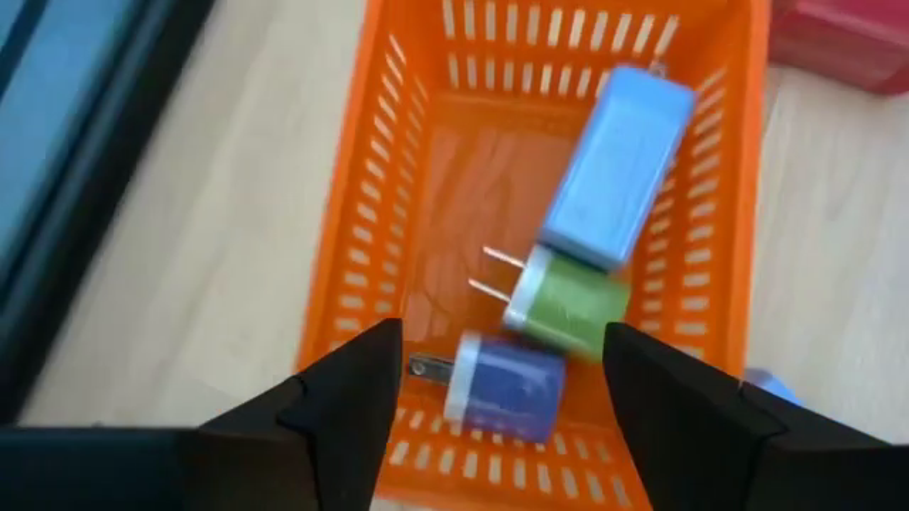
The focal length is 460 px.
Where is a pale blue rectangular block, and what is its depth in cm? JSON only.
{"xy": [612, 168], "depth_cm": 13.2}
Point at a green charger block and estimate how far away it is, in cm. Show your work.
Location: (571, 297)
Opposite edges: (531, 337), (564, 257)
Size in pixels = √((564 - 531)² + (337 - 257)²) = 87 px
True size ≈ 2.7 cm
Distance from the camera = focal length × true size / size in pixels = 460 × 2.7 / 87 = 14.3 cm
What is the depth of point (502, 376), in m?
0.143
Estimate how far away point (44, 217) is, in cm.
18.0
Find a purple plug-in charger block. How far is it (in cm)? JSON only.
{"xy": [514, 391], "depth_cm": 14.3}
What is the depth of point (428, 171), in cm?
18.4
